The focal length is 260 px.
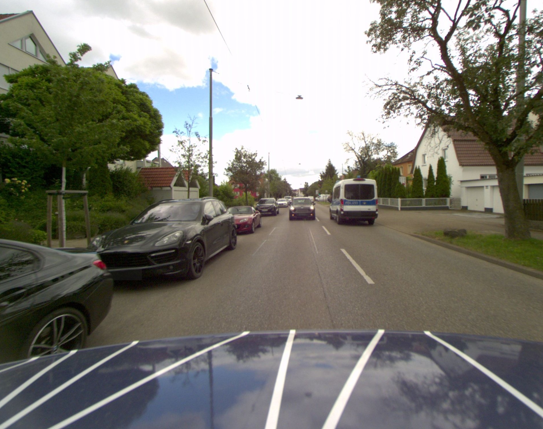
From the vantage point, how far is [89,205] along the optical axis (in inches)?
496

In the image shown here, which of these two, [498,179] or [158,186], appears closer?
[498,179]

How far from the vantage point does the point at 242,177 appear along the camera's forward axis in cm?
2519

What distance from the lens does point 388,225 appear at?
46.8 feet

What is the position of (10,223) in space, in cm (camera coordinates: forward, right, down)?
(907, -818, 26)

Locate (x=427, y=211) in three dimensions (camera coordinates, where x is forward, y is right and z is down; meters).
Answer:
(22.20, 13.92, -0.31)

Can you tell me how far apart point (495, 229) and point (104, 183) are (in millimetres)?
18208

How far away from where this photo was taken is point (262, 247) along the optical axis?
29.9 ft

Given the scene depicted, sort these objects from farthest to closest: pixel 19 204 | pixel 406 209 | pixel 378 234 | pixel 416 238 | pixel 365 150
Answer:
pixel 365 150, pixel 406 209, pixel 19 204, pixel 378 234, pixel 416 238

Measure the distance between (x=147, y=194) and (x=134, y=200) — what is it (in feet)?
5.96

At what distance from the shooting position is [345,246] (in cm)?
854

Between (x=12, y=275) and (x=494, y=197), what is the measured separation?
2568 cm

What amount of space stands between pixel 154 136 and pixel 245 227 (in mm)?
8499

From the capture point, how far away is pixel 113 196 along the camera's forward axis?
14.0 metres

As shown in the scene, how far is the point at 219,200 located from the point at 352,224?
2698cm

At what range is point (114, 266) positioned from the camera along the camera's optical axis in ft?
15.6

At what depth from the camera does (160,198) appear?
59.7 feet

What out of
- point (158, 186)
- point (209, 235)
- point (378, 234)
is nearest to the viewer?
point (209, 235)

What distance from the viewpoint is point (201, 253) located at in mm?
5818

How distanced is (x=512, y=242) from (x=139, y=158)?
61.7 ft

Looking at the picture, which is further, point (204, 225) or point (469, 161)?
point (469, 161)

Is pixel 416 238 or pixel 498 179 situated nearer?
pixel 498 179

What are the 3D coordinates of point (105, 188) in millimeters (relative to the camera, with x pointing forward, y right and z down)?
(13560, -8087, -1285)
